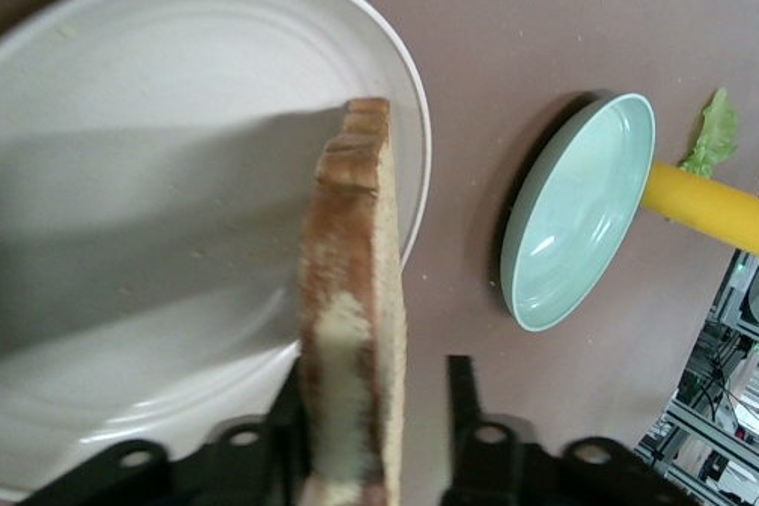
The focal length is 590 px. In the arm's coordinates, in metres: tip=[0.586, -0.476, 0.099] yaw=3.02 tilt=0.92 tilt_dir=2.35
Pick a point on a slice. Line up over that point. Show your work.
Slice: at (353, 312)
Going straight down, the gripper lands at: (200, 229)
Error right in the image ≈ -0.013 m (measured parallel to the ground, though from here the point appears right of the landing spot)
Error up in the image ≈ 0.047 m (measured parallel to the ground, though from here the point appears below the landing spot)
Image right, in the arm's axes = (cos(yaw), sin(yaw)) = (cos(3.02), sin(3.02)) = (-0.993, 0.121)
Image up, in the arm's axes = (-sin(yaw), cos(yaw)) = (-0.121, -0.993)
Move = error right × image right + error up × image up = -0.013 × (-0.993, 0.121) + 0.047 × (-0.121, -0.993) = (0.007, -0.048) m
Target = tip + move = (0.586, -0.476) + (0.007, -0.048) = (0.593, -0.524) m
Distance to move = √(0.007² + (-0.048)²) = 0.049 m
Already lined up (within 0.02 m)? 0.049 ≥ 0.02, so no
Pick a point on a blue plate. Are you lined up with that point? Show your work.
Blue plate: at (582, 192)
Going straight down, the gripper lands at: (200, 229)
Error right in the image ≈ 0.310 m
Error up in the image ≈ -0.154 m (measured parallel to the ground, though from here the point appears above the landing spot)
Image right, in the arm's axes = (cos(yaw), sin(yaw)) = (cos(3.02), sin(3.02)) = (-0.993, 0.121)
Image up, in the arm's axes = (-sin(yaw), cos(yaw)) = (-0.121, -0.993)
Move = error right × image right + error up × image up = 0.310 × (-0.993, 0.121) + (-0.154) × (-0.121, -0.993) = (-0.289, 0.190) m
Target = tip + move = (0.586, -0.476) + (-0.289, 0.190) = (0.297, -0.286) m
Distance to move = √((-0.289)² + 0.190²) = 0.346 m
Lined up (within 0.02 m)? 0.346 ≥ 0.02, so no
